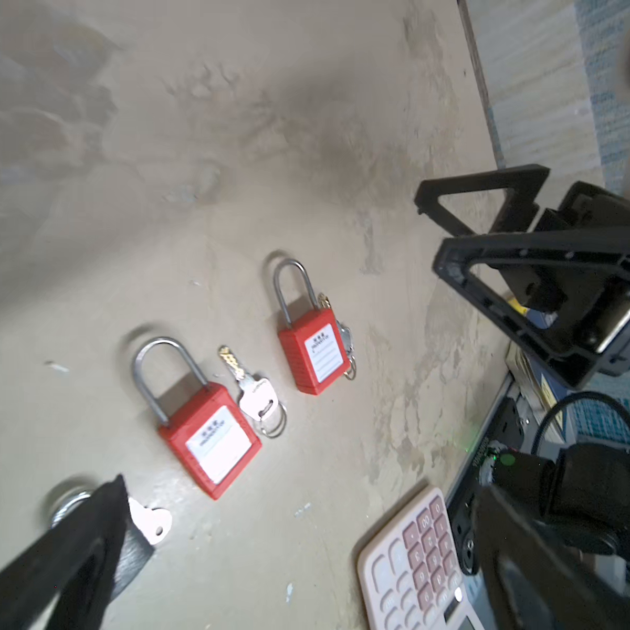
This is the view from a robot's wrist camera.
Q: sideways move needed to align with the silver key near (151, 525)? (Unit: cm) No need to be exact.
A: left 8cm
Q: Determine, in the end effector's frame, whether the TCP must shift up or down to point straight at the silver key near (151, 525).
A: down
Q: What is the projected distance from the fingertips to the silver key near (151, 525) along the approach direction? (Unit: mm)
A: 59mm
